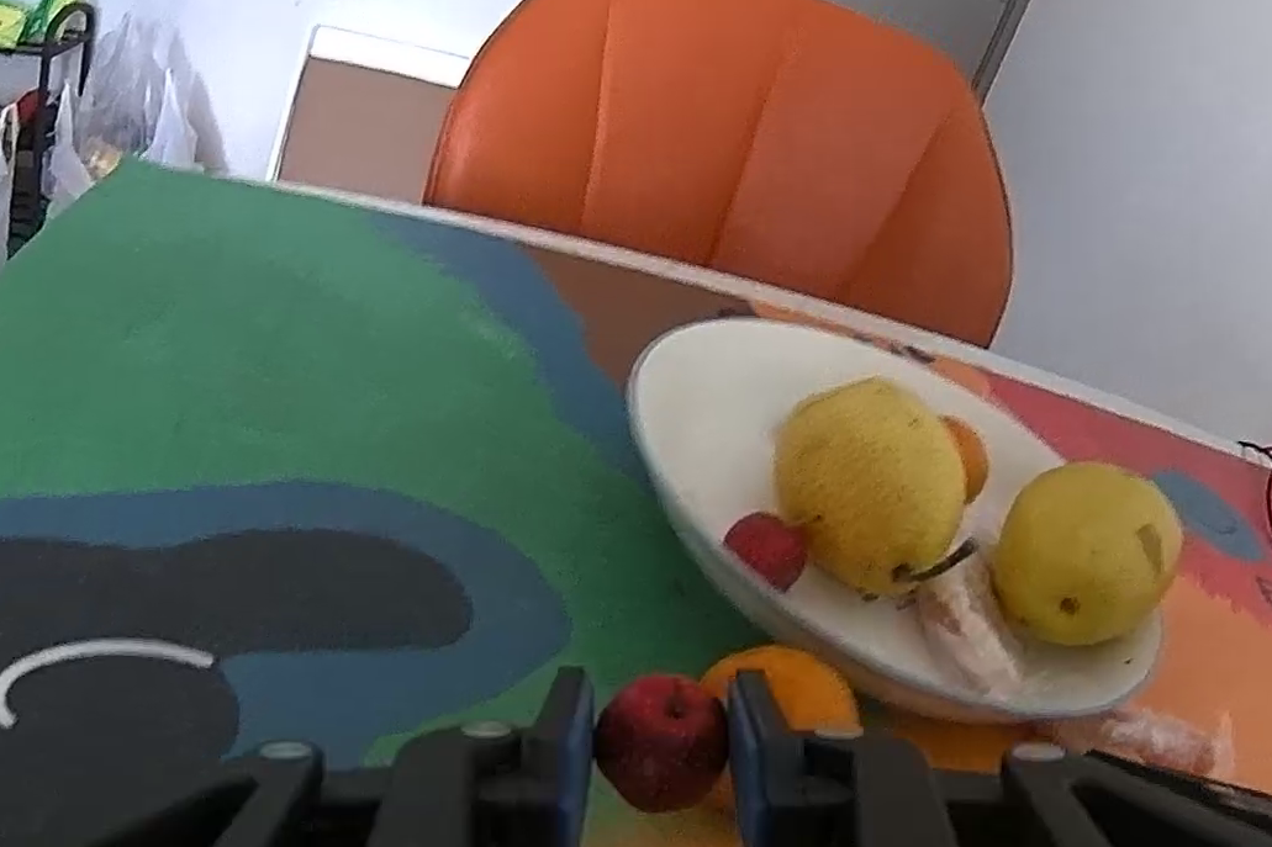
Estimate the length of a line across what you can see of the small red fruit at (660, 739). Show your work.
Physical span ≈ 2.0 cm
Opposite edges: (616, 695), (709, 788)
Apparent span = √((709 − 616)² + (788 − 695)²) = 132 px
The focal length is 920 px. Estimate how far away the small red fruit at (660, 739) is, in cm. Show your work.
Depth = focal length × physical span / apparent span = 920 × 2.0 / 132 = 13.9 cm
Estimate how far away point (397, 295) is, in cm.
36.6
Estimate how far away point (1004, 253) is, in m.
0.708
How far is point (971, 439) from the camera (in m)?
0.341
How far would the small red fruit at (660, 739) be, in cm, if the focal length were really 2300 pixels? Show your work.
Depth = focal length × physical span / apparent span = 2300 × 2.0 / 132 = 34.8 cm
